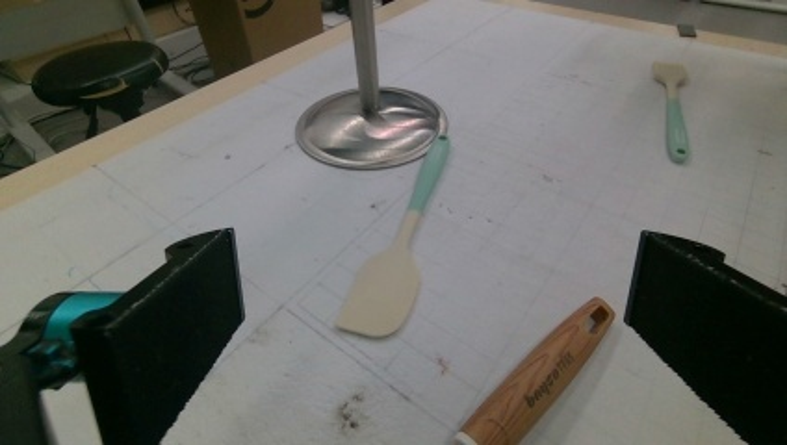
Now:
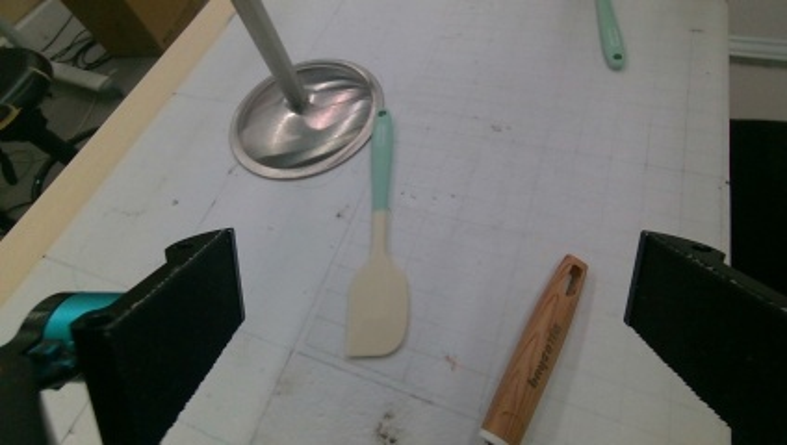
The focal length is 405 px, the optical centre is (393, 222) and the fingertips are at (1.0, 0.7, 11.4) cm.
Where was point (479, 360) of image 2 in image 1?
[474, 373]
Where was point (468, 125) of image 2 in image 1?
[521, 169]
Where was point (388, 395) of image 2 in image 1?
[365, 378]
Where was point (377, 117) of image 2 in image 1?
[437, 141]
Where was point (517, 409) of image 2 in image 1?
[506, 421]
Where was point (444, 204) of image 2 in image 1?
[478, 225]
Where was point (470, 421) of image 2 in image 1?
[445, 431]
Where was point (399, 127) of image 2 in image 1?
[455, 154]
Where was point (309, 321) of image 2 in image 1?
[309, 285]
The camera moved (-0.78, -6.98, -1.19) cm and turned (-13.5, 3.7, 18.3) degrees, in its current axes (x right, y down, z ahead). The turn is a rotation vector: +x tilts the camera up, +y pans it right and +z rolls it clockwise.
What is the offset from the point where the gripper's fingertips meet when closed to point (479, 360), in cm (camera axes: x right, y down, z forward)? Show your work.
Match in image 1: (474, 373)
Lens distortion: small
With the camera's turn undone = (474, 373) rotated by (13.5, -3.7, -18.3) degrees = (470, 245)
Disparity in y = 245 - 360 = -115 px
Pixels from centre = 245 - 222 = 23 px
Depth = (focal length * move down - pixels from centre * move ahead) / disparity = (405 * (-6.98) - 23 * (-1.19)) / (-115) = (-2826.9 - (-27.37)) / (-115) = -2799.53 / (-115) = 24.3 cm
Right of the camera = (x - centre x) * depth / focal length = (479 - 393) * 24.3 / 405 = 5.2 cm
Down from the camera = (y - centre y) * depth / focal length = (360 - 222) * 24.3 / 405 = 8.3 cm
From the fingertips = (right, down, depth) - fingertips = (5.2, 8.3, 24.3) - (1.0, 0.7, 11.4) = (4.2, 7.6, 12.9) cm
If I closed now, would that point be between the fingertips? no
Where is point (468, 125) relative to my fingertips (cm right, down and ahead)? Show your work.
Match in image 1: (521, 169)
Lens distortion: small
With the camera's turn undone = (521, 169) rotated by (13.5, -3.7, -18.3) degrees = (461, 34)
Disparity in y = 34 - 125 = -91 px
Pixels from centre = 34 - 222 = -188 px
Depth = (focal length * move down - pixels from centre * move ahead) / disparity = (405 * (-6.98) - (-188) * (-1.19)) / (-91) = (-2826.9 - 223.72) / (-91) = -3050.62 / (-91) = 33.5 cm
Right of the camera = (x - centre x) * depth / focal length = (468 - 393) * 33.5 / 405 = 6.2 cm
Down from the camera = (y - centre y) * depth / focal length = (125 - 222) * 33.5 / 405 = -8.0 cm
From the fingertips = (right, down, depth) - fingertips = (6.2, -8.0, 33.5) - (1.0, 0.7, 11.4) = (5.2, -8.7, 22.1) cm
If I closed now, would that point be between the fingertips? no
